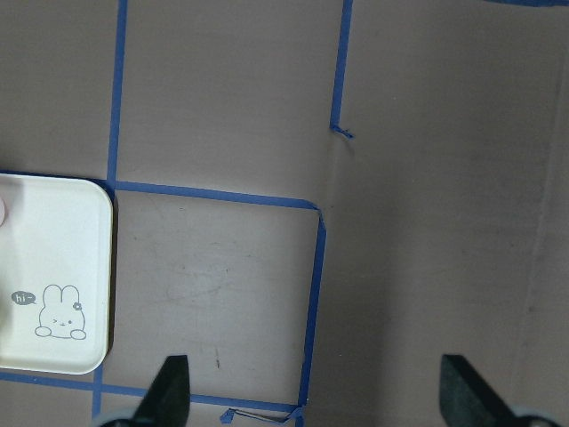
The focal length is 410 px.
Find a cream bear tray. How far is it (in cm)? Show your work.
Pixel: (56, 229)
Opposite edges: (56, 178), (56, 372)
Span in pixels = 372 - 178 = 194 px
Physical span ≈ 22.7 cm
Distance from the camera = focal length · physical span / span in pixels = 410 · 22.7 / 194 = 48.0 cm
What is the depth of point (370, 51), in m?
0.442
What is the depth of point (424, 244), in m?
0.462
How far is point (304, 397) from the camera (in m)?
0.481
